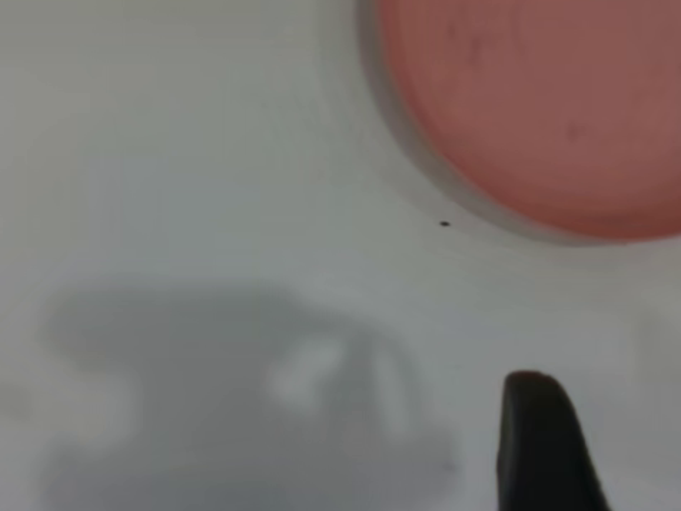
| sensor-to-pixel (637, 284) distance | 14.6 inches. |
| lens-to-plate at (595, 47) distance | 14.8 inches. |
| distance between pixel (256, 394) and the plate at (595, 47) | 8.1 inches. |
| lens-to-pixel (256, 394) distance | 13.7 inches. |
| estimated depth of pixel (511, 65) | 14.5 inches. |
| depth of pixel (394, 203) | 14.2 inches. |
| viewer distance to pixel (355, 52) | 14.3 inches. |
